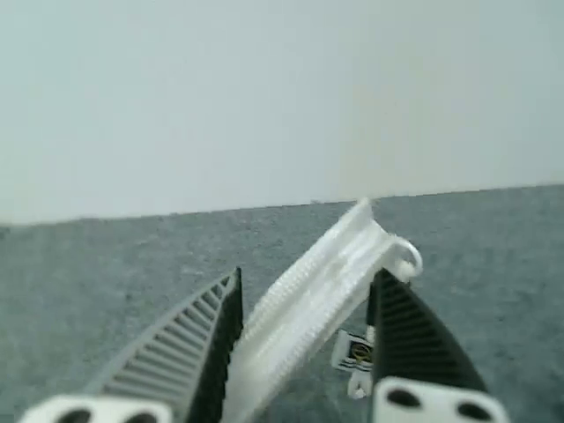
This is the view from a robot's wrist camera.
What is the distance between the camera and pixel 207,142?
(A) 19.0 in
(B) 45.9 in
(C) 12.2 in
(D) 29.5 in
A
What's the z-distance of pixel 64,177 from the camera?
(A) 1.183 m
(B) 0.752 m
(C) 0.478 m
C
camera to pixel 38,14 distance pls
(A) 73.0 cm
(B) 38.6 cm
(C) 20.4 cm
B
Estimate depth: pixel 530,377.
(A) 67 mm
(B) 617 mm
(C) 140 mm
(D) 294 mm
D
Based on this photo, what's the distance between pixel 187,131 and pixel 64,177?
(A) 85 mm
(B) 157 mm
B
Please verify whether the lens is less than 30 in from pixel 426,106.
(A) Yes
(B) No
A
